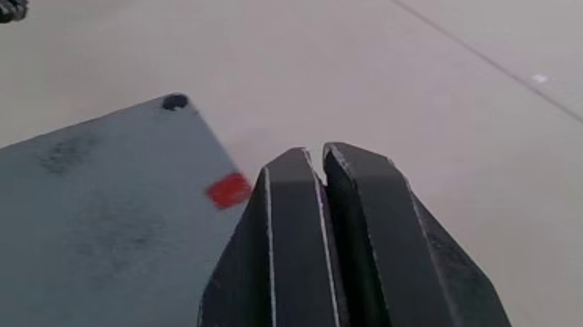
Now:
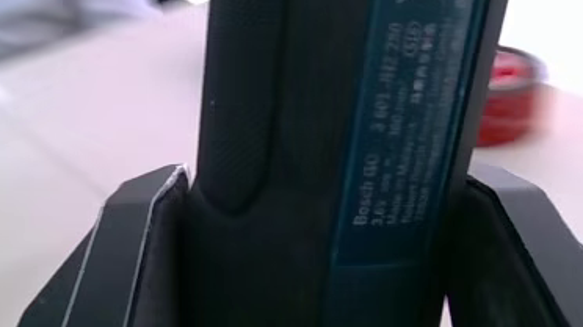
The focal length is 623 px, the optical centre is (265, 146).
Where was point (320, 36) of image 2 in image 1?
moved
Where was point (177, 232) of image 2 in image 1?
on the gripper
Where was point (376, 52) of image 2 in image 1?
moved
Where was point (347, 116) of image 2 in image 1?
moved
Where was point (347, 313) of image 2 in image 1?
moved
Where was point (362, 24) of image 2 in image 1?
moved
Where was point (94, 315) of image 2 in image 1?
on the gripper
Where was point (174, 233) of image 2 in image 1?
on the gripper
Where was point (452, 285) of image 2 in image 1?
on the gripper
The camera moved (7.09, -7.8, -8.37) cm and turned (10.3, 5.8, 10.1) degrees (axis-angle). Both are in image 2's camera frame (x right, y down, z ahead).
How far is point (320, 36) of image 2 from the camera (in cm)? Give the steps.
Match in image 1: it moved, so can't triangulate
Depth by eye ≈ 6.4 cm
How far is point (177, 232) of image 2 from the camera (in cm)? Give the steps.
Match in image 1: it moves with the camera, so can't triangulate
Depth by eye ≈ 8.5 cm
